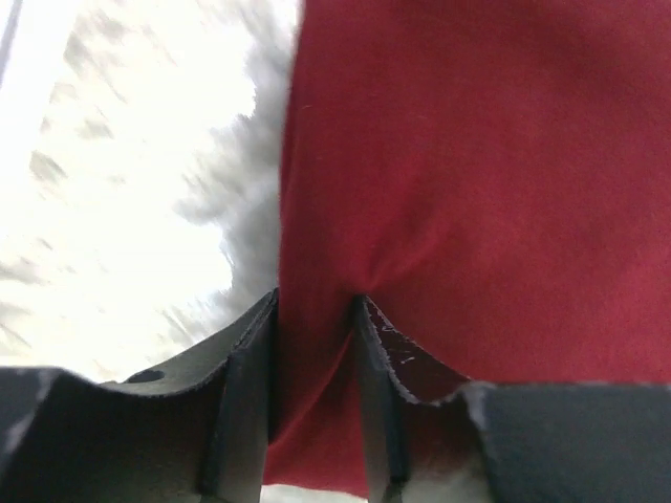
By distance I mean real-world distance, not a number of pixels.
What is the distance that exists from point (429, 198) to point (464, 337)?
5.9 centimetres

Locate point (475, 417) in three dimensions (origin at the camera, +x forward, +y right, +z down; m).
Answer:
(0.033, 0.012, 0.013)

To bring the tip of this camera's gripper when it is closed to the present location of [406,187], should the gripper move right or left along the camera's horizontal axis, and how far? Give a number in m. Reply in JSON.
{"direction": "right", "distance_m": 0.031}

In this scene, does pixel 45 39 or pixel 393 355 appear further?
pixel 45 39

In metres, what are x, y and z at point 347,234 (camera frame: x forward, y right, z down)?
(0.139, 0.005, -0.007)

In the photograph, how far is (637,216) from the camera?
154 millimetres

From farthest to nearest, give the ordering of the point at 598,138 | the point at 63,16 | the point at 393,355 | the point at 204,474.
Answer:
1. the point at 598,138
2. the point at 63,16
3. the point at 393,355
4. the point at 204,474

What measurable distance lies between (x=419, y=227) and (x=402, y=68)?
53 millimetres

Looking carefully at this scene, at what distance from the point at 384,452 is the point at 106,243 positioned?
0.122 m

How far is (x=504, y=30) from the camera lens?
0.421ft

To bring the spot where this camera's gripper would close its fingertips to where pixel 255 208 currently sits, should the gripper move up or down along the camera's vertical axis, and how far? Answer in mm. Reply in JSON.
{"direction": "up", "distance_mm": 34}

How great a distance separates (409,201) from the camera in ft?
0.468

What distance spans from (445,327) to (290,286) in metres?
0.065

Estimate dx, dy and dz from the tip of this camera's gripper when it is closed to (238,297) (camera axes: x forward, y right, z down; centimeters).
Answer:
(0.4, -3.0, -0.2)

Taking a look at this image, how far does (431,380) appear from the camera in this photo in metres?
0.074

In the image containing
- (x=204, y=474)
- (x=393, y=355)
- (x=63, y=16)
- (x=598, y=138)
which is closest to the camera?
(x=204, y=474)

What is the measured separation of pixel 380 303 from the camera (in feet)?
0.504

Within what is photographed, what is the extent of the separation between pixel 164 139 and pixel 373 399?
4.13 inches

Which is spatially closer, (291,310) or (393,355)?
(393,355)

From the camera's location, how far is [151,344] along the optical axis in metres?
0.156

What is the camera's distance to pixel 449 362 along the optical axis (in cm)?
16.5

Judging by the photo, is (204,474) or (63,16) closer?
(204,474)

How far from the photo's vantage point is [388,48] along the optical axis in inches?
5.01

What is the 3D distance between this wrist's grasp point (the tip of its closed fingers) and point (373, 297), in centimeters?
2.1

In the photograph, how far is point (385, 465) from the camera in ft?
0.213

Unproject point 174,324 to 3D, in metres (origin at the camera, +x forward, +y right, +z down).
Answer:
(0.154, -0.060, 0.027)

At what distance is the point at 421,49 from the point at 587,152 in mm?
70
